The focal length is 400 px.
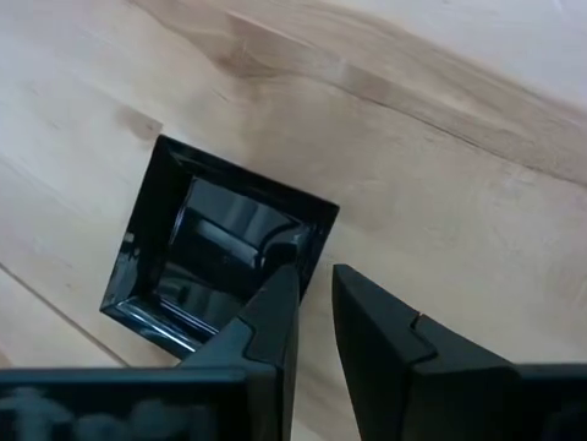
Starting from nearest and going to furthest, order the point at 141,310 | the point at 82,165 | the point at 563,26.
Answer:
1. the point at 563,26
2. the point at 141,310
3. the point at 82,165

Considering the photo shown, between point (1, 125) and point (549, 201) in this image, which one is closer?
point (549, 201)

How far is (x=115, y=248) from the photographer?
0.495 feet

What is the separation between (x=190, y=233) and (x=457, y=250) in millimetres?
87

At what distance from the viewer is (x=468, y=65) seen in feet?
0.372

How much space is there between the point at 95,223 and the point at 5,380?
0.430 ft

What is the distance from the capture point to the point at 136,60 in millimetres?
148

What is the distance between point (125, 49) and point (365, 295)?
131 millimetres

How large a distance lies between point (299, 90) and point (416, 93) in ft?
0.120

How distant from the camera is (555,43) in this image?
0.351ft

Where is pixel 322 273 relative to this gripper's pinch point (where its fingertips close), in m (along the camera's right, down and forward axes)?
(0.001, -0.001, 0.017)

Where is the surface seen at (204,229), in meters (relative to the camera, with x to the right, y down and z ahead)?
(-0.031, 0.003, 0.138)

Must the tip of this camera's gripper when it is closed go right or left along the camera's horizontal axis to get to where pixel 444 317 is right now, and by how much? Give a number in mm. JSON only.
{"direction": "right", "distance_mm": 35}

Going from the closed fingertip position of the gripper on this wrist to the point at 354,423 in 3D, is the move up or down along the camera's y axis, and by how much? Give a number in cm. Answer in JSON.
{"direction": "down", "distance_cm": 4.5}

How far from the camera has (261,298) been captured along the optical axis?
0.083 m

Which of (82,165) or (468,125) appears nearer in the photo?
(468,125)

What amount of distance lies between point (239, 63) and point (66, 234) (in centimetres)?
9.7

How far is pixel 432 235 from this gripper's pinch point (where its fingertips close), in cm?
3.5

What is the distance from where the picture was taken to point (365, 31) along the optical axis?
0.122 metres

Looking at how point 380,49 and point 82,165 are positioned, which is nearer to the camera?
point 380,49

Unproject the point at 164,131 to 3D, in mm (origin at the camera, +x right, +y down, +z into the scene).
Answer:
(-47, -32, 144)

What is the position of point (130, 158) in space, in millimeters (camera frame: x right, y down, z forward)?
(-62, -23, 149)

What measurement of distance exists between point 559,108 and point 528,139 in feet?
0.035

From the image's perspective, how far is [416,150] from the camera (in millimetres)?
118

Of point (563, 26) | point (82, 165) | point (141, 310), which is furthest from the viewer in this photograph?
point (82, 165)

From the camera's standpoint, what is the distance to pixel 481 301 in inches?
4.42

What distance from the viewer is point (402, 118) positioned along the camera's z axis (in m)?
0.119
